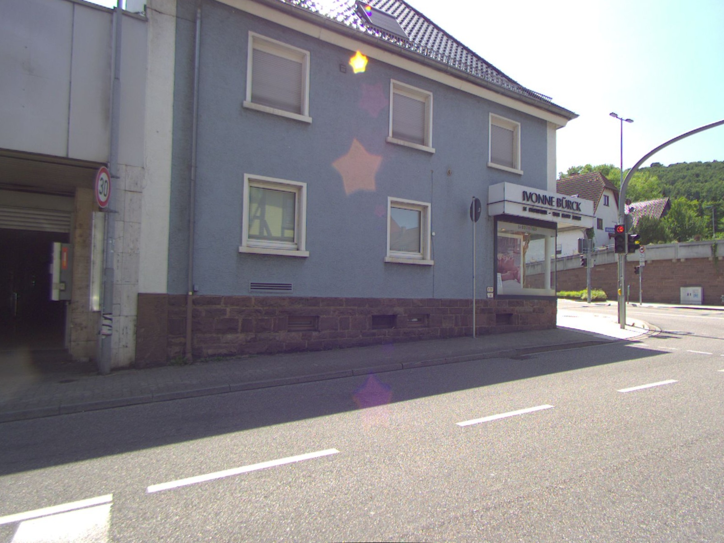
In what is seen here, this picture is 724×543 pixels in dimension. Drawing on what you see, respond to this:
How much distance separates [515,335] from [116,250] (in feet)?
29.5

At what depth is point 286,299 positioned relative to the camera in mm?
9045

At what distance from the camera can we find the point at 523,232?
13866mm

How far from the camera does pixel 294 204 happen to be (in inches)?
371

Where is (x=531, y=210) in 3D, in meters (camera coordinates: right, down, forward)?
(4.70, -1.62, 12.16)

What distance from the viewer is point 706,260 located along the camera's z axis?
109 ft

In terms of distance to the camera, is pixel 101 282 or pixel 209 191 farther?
pixel 209 191

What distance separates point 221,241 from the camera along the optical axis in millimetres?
8463

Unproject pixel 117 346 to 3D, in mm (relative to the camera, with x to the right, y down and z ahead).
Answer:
(-4012, 1187, 7527)

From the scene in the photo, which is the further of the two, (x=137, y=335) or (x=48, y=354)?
(x=48, y=354)

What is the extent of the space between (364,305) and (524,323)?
5.44m

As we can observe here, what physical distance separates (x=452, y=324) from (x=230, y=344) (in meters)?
5.52

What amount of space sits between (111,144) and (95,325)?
331 cm

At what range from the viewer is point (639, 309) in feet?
73.7

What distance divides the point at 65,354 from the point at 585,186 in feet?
172

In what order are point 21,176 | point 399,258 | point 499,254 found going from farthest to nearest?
point 499,254, point 399,258, point 21,176

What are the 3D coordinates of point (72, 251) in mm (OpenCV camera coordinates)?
(-5366, -359, 8535)

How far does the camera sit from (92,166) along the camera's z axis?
7747 mm

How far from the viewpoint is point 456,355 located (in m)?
8.69

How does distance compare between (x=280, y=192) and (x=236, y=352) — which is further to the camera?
(x=280, y=192)

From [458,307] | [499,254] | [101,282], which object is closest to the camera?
[101,282]

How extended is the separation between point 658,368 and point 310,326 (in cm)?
652

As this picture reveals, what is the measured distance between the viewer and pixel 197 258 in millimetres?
8253
